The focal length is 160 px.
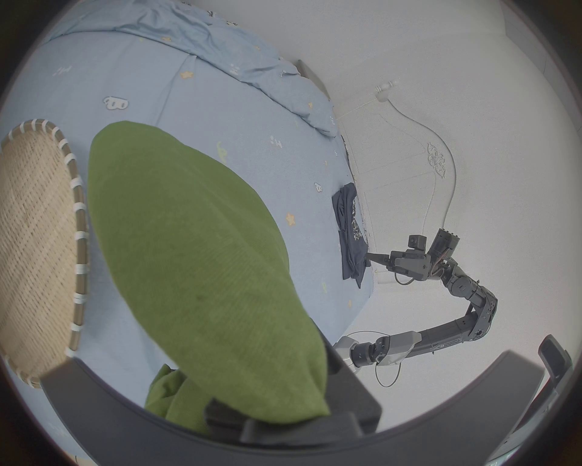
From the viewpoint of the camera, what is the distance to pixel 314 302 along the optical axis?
16.60 inches

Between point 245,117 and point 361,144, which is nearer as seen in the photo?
point 245,117

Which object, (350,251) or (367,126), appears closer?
(350,251)

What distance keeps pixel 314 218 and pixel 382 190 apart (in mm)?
678

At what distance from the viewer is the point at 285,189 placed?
424 mm

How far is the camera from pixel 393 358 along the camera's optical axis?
0.342 metres

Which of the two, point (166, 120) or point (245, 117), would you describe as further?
point (245, 117)

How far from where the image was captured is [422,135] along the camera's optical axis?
2.289 ft

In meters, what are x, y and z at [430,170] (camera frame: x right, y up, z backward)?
(0.823, 0.373, -0.696)

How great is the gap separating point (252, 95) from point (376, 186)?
87.3 cm

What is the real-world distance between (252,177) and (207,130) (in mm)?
141

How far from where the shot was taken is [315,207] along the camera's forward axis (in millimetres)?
531

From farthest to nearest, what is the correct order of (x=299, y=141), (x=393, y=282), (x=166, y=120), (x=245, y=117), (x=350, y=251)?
(x=393, y=282)
(x=350, y=251)
(x=299, y=141)
(x=245, y=117)
(x=166, y=120)

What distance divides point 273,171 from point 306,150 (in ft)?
0.865

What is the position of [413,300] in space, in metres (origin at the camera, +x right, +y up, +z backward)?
(0.737, -0.397, -0.747)

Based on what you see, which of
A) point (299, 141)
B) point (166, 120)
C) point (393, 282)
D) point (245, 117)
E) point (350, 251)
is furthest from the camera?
point (393, 282)

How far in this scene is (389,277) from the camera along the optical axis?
2.833ft

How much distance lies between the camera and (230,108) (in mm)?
319

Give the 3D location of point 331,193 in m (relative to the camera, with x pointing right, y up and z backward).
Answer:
(0.175, 0.173, -0.655)

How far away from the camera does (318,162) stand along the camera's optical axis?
62.9cm

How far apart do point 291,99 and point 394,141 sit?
0.747m

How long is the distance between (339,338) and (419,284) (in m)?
0.631

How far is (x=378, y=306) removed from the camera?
88.4 centimetres
